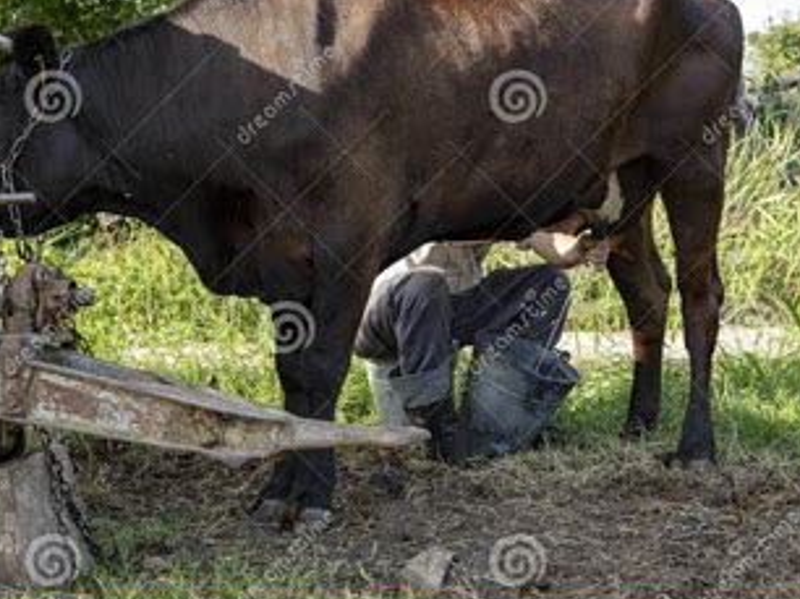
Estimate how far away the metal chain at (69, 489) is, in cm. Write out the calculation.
Endpoints: (50, 431), (95, 561)
Physical size: about 37.9 cm
Size in the image = sqrt((95 - 50)^2 + (561 - 431)^2) = 138 px
Focal length: about 1810 px
Depth = focal length * physical size / size in the image = 1810 * 37.9 / 138 = 497.1 cm
